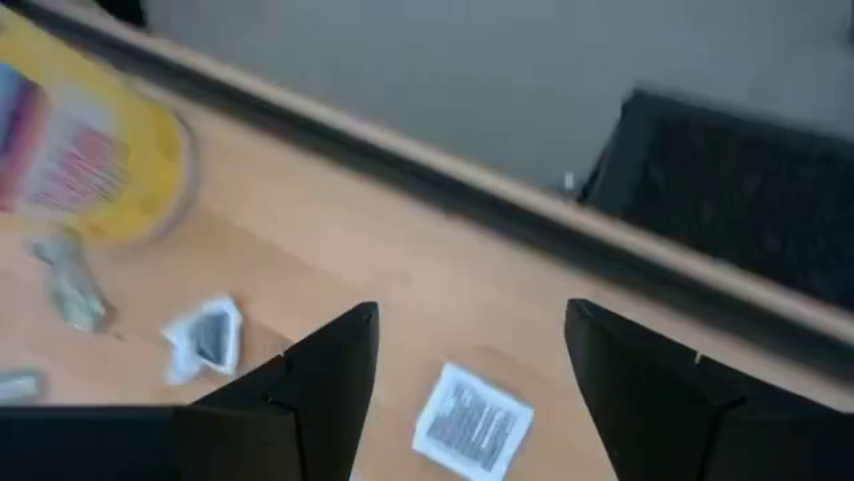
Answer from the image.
(1) How far must you still advance to be level with the square white sachet?
(a) 8.8 cm
(b) 4.0 cm
Solution: a
